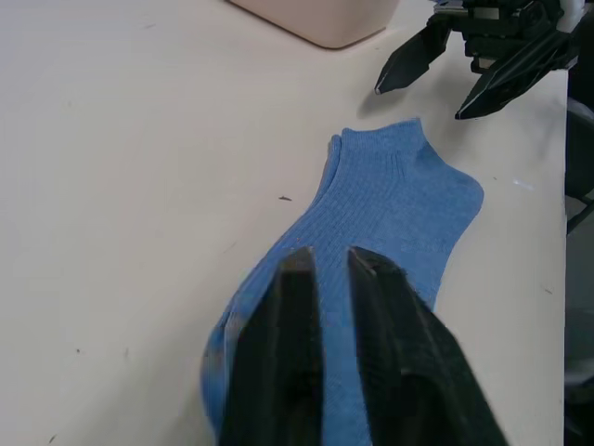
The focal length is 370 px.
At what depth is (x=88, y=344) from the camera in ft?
0.43

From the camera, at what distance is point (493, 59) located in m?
0.25

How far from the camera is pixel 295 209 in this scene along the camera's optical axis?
20.1 centimetres

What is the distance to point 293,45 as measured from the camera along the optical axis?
1.136 ft

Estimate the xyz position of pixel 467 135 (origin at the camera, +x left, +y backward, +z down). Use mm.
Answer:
(-134, -294, -69)

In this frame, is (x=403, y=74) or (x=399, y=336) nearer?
(x=399, y=336)

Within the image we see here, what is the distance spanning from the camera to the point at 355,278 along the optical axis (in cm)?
8.4

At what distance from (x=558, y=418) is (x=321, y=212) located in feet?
0.47

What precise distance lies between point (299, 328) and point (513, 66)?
227 millimetres

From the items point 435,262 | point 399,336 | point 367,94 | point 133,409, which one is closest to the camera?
point 399,336

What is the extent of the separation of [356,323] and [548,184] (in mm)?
269

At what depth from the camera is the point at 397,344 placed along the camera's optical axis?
62 mm

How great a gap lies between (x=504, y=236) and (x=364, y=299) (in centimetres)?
18.7

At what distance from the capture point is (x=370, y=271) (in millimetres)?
79

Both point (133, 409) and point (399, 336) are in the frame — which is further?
point (133, 409)

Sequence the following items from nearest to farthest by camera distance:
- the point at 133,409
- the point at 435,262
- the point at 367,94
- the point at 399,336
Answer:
the point at 399,336
the point at 133,409
the point at 435,262
the point at 367,94

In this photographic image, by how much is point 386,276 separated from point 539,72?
232 millimetres

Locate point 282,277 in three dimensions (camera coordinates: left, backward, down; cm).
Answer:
(0.5, -7.9, 1.3)

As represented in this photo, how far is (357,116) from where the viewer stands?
279 mm

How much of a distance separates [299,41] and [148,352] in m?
0.32

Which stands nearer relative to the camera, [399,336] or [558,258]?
[399,336]

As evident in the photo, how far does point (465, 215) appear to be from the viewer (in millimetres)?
222

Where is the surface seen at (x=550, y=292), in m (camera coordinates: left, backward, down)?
(-0.141, -0.204, 0.042)
